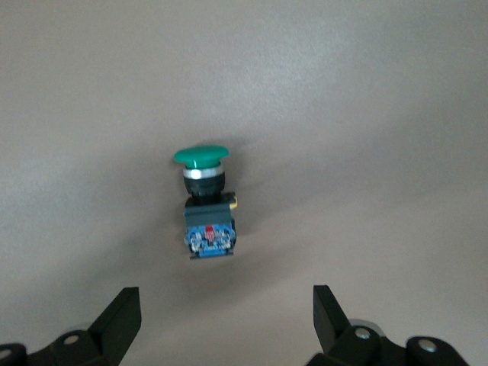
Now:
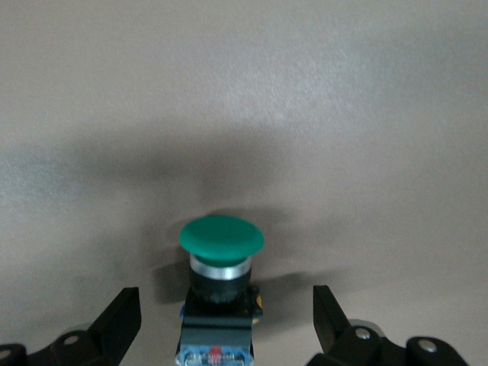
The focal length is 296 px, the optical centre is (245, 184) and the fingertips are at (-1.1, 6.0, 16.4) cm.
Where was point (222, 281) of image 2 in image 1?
[205, 179]
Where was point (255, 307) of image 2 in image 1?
[232, 199]
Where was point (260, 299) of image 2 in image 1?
[236, 198]
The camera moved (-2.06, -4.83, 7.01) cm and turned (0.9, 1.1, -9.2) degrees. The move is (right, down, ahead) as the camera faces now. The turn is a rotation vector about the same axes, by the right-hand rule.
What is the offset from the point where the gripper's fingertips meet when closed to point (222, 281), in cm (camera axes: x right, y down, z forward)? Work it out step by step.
Same point in image 1: (205, 179)
Lens distortion: small
Corrected for the turn = (205, 179) rotated by (-0.9, -1.1, 9.2) degrees = (200, 177)
Disparity in y = 177 - 281 = -104 px
Pixels from centre = 177 - 184 = -7 px
Depth = (focal length × move down - pixels from centre × move ahead) / disparity = (296 × (-4.83) - (-7) × 7.01) / (-104) = (-1429.68 - (-49.07)) / (-104) = -1380.61 / (-104) = 13.3 cm
Right of the camera = (x - centre x) × depth / focal length = (222 - 245) × 13.3 / 296 = -1.0 cm
Down from the camera = (y - centre y) × depth / focal length = (281 - 184) × 13.3 / 296 = 4.4 cm
From the fingertips = (right, down, depth) - fingertips = (-1.0, 4.4, 13.3) - (-1.1, 6.0, 16.4) = (0.1, -1.6, -3.1) cm
Between the fingers? no
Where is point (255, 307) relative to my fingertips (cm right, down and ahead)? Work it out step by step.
Same point in image 1: (232, 199)
Lens distortion: small
Corrected for the turn = (232, 199) rotated by (-0.9, -1.1, 9.2) degrees = (224, 201)
Disparity in y = 201 - 307 = -106 px
Pixels from centre = 201 - 184 = 17 px
Depth = (focal length × move down - pixels from centre × move ahead) / disparity = (296 × (-4.83) - 17 × 7.01) / (-106) = (-1429.68 - 119.17) / (-106) = -1548.85 / (-106) = 14.6 cm
Right of the camera = (x - centre x) × depth / focal length = (255 - 245) × 14.6 / 296 = 0.5 cm
Down from the camera = (y - centre y) × depth / focal length = (307 - 184) × 14.6 / 296 = 6.1 cm
From the fingertips = (right, down, depth) - fingertips = (0.5, 6.1, 14.6) - (-1.1, 6.0, 16.4) = (1.6, 0.1, -1.8) cm
Between the fingers? yes
